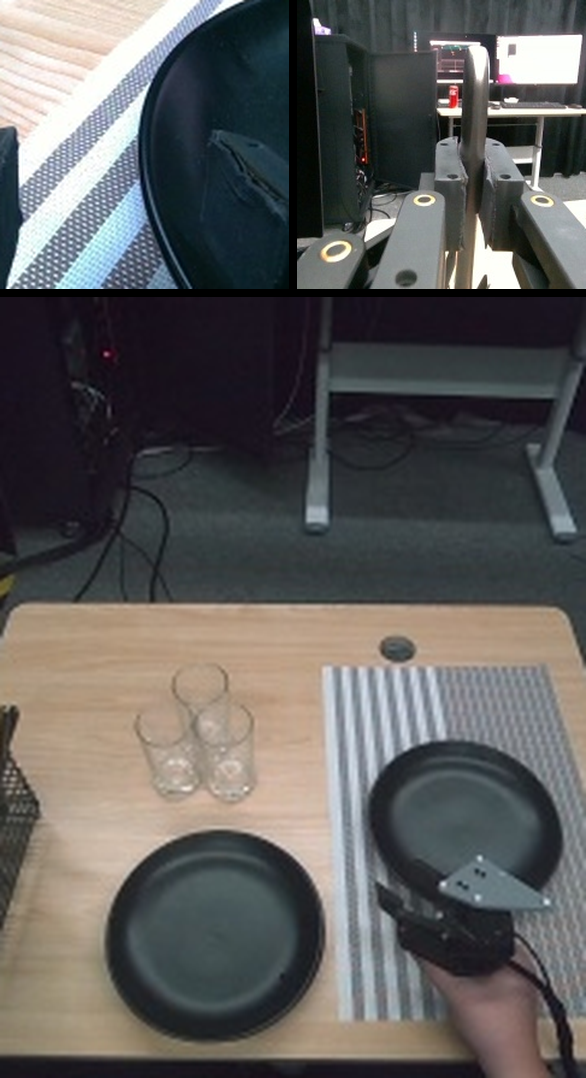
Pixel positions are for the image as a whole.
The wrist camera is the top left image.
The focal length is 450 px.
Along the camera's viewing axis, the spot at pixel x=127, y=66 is 8.2 inches out.
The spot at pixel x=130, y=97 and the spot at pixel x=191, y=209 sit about 2.9 inches from each other.
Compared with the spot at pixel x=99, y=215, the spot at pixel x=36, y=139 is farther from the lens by 1.0 inches.
